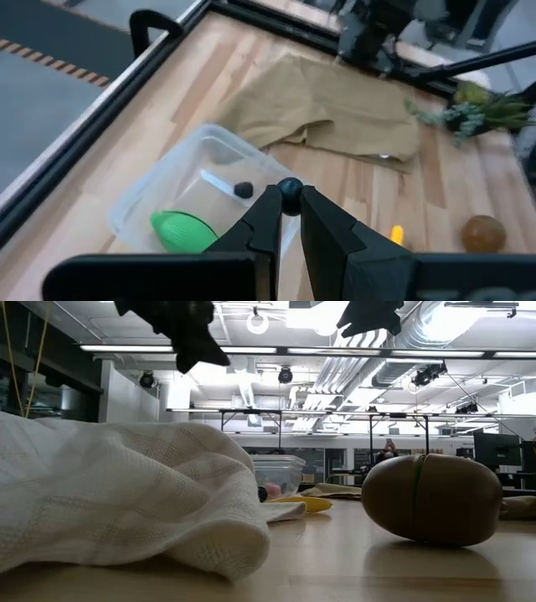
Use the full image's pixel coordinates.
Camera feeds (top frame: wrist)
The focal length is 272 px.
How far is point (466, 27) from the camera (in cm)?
49.1
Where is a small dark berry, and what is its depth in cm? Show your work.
Location: (290, 187)
Endpoints: (289, 177), (289, 216)
Apparent size = 216 − 177 = 39 px
Actual size ≈ 1.5 cm
Distance from the camera = focal length × actual size / apparent size = 272 × 1.5 / 39 = 10.5 cm
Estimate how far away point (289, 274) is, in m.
0.34
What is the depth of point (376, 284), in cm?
4.6
